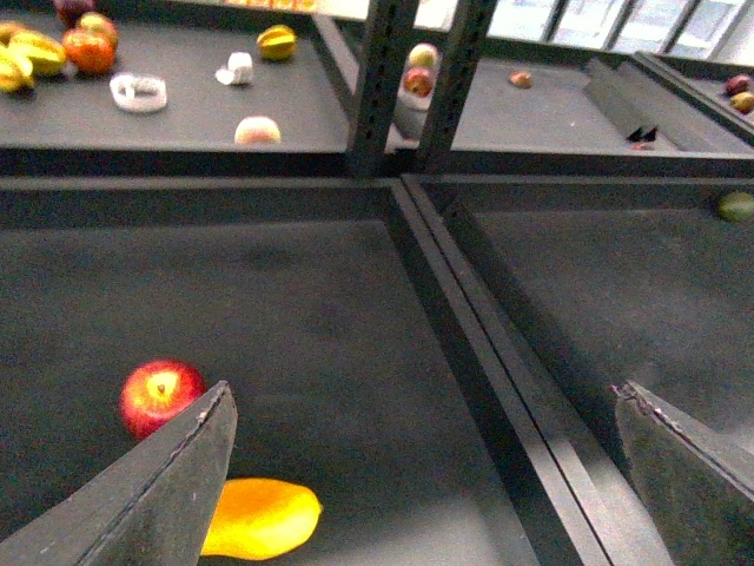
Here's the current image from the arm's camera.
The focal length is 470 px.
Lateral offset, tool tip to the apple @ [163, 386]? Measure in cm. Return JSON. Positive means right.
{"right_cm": -21.3}
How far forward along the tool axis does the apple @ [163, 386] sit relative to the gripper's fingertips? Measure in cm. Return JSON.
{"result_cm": 26.1}
